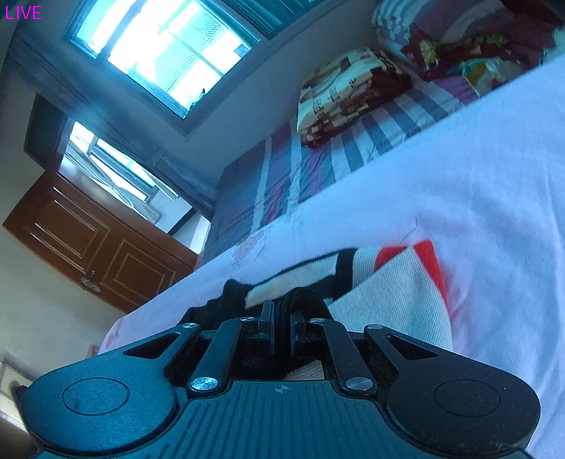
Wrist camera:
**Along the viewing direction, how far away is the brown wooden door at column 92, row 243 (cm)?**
184.4

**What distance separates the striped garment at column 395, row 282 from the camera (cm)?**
16.4

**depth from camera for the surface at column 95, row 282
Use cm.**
176.2

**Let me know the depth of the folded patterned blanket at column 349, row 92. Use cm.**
82.6

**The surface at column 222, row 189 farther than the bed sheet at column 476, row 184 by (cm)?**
141.6

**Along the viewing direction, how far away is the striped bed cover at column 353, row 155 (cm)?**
80.7

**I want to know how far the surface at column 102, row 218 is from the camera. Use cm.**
200.0

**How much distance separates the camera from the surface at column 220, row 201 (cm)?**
149.6

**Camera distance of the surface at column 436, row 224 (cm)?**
17.4

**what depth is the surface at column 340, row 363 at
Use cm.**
6.4

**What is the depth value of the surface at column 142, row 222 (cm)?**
232.6

